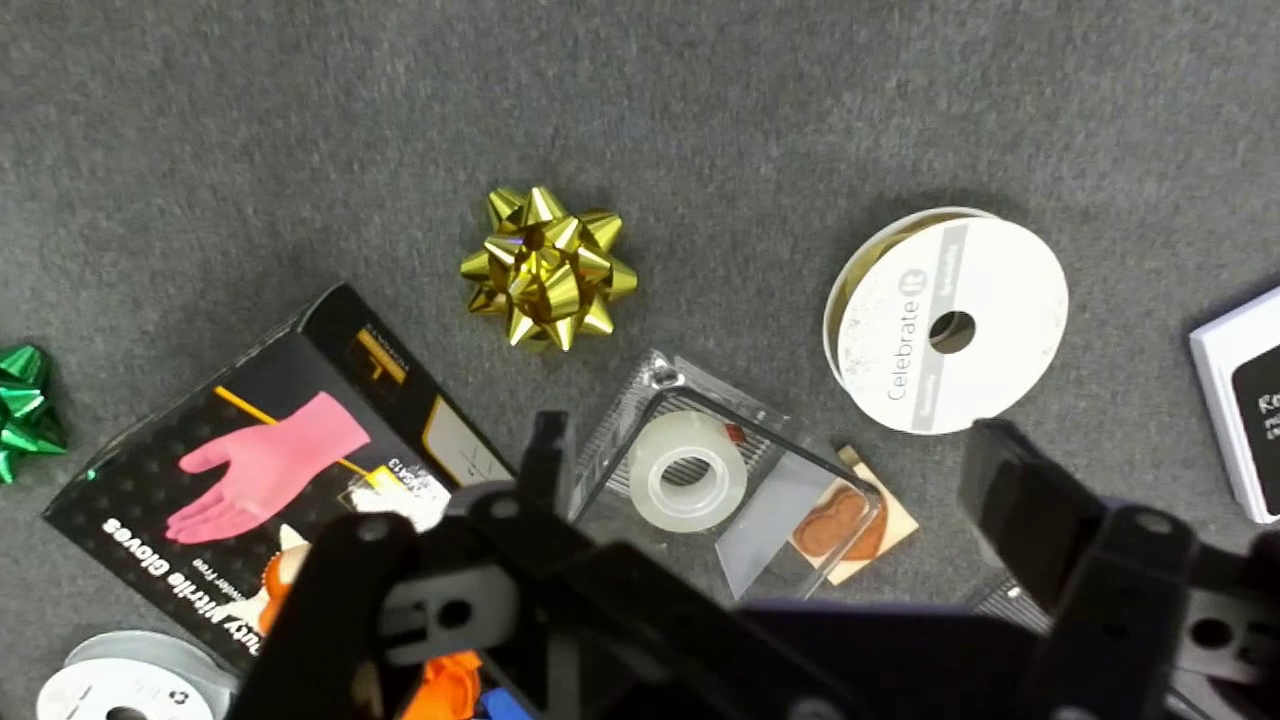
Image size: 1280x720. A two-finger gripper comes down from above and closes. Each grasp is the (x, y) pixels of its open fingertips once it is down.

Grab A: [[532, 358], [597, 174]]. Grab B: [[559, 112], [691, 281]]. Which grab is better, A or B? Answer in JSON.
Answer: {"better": "A", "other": "slips"}

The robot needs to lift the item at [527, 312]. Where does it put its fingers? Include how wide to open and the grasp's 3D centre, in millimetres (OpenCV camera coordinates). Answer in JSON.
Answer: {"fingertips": [[482, 177], [620, 336]], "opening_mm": 86, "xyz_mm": [-35, -42, 300]}

